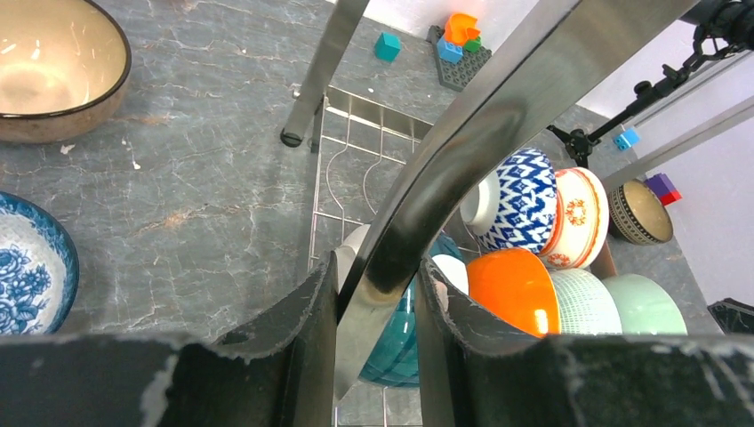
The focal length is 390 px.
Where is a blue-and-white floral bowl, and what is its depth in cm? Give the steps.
Pixel: (509, 206)
Edges: (480, 244), (554, 176)
Apparent size = sqrt((554 - 480)^2 + (244 - 176)^2) = 100 px
Actual size: about 9.4 cm
Distance = focal length * actual size / apparent size = 390 * 9.4 / 100 = 36.7 cm
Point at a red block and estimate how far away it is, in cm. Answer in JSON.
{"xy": [674, 196], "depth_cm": 73.2}
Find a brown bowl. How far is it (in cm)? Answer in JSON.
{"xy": [639, 218], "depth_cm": 57.0}
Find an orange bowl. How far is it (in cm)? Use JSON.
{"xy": [511, 289], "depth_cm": 26.3}
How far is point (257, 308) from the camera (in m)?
0.312
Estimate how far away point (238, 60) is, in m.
0.418
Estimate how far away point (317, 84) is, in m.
0.363
